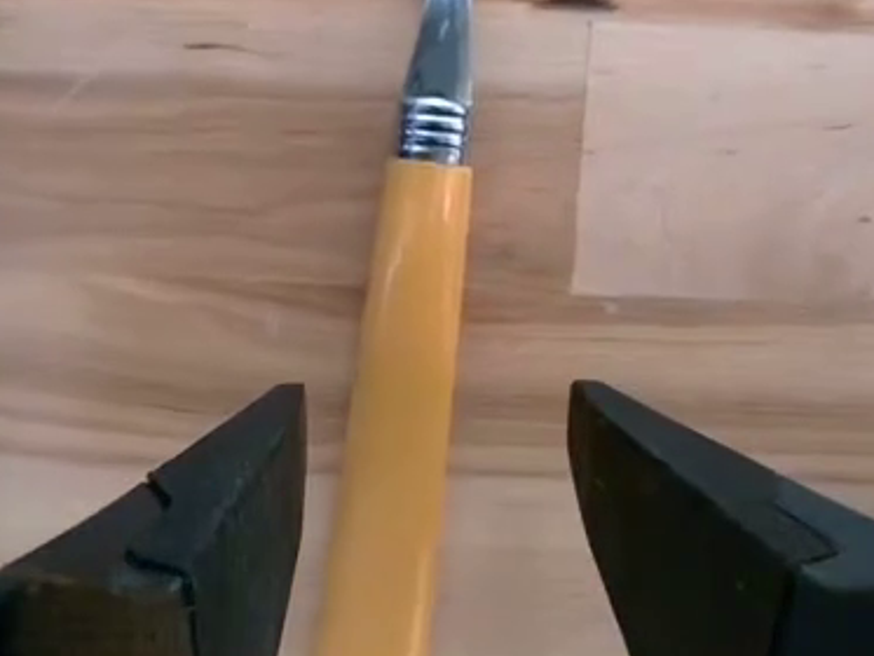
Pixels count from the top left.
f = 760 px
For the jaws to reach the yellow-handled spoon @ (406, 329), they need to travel 0.006 m left, 0.006 m up and 0.015 m forward.
